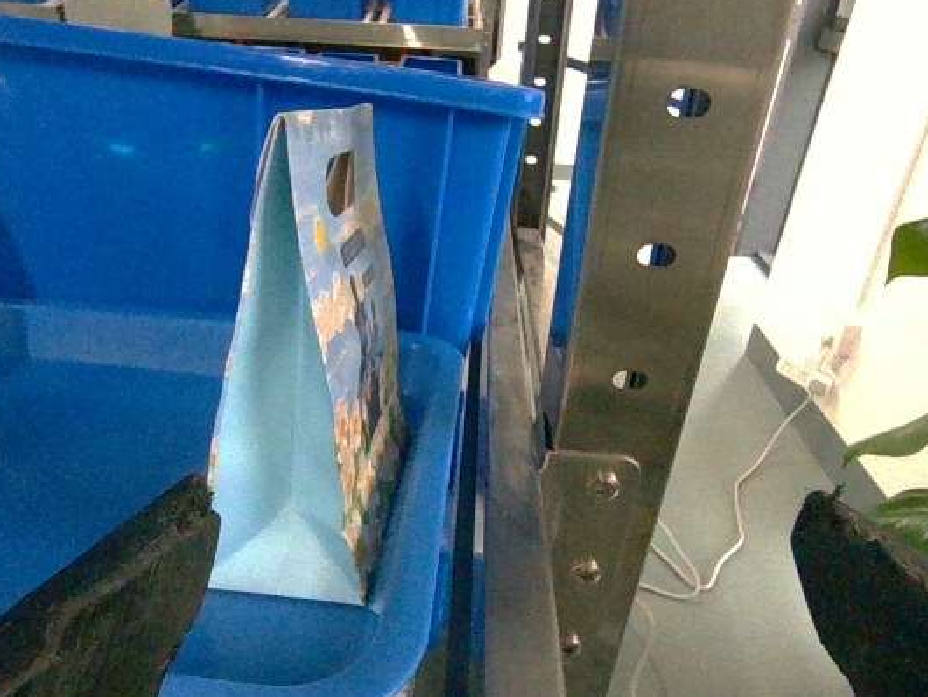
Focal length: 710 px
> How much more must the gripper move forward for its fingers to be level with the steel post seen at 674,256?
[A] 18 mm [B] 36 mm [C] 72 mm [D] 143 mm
[D] 143 mm
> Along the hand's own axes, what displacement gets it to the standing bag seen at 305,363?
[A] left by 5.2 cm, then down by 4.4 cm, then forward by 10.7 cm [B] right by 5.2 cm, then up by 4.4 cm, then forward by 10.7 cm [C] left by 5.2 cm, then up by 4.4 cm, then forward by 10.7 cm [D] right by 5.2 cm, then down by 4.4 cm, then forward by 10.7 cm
[A] left by 5.2 cm, then down by 4.4 cm, then forward by 10.7 cm
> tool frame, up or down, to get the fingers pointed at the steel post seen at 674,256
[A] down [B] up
[A] down
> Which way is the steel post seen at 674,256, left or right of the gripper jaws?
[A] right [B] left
[A] right
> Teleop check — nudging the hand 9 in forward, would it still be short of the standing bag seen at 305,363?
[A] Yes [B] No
[B] No
